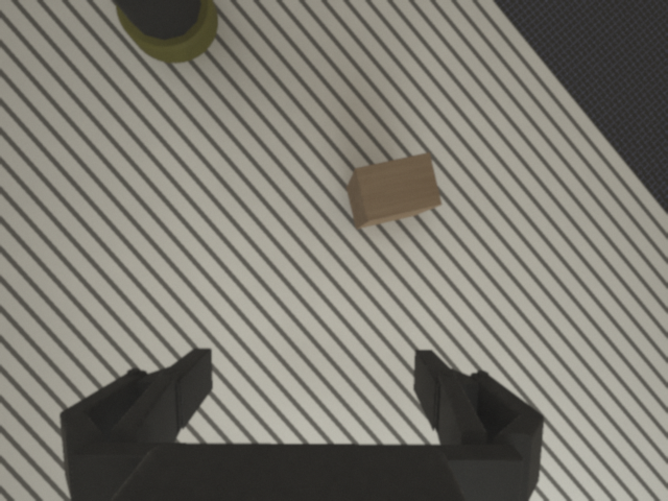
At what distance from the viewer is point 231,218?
0.985 ft

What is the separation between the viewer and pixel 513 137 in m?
0.321

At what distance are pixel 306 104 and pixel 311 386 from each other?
292 millimetres

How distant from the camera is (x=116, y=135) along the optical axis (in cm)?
29.4

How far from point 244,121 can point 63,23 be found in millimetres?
200

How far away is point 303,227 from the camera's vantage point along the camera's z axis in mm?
305

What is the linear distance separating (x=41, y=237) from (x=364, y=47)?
378 millimetres

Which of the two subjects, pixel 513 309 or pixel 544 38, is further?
pixel 544 38

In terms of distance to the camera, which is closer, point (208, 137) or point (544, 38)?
point (208, 137)

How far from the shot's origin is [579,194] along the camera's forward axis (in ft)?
1.066

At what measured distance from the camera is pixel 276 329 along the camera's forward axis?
30.2 cm

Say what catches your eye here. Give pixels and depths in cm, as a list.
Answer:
- block (392, 190): 23.9 cm

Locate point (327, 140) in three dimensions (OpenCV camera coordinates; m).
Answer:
(-0.007, -0.115, 0.308)

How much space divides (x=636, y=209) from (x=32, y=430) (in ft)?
2.189

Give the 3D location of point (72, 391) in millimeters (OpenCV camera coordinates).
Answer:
(-255, 138, 288)

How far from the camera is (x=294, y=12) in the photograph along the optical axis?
308 mm

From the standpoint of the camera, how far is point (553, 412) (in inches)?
12.57

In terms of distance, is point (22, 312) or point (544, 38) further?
point (544, 38)
